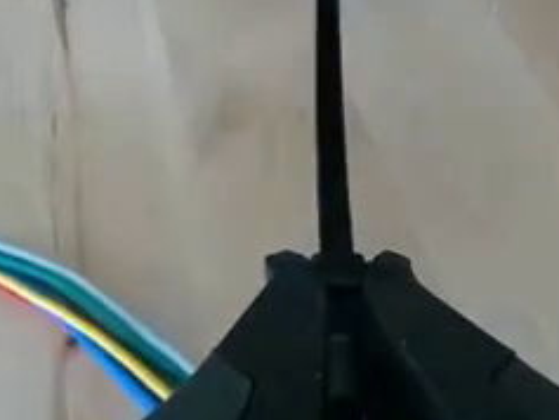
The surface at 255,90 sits 0.22 metres from the camera.
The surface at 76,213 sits 0.22 metres from the camera.
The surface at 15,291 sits 0.20 metres from the camera.
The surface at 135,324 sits 0.19 metres from the camera.
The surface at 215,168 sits 0.21 metres from the camera.
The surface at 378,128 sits 0.20 metres from the camera.
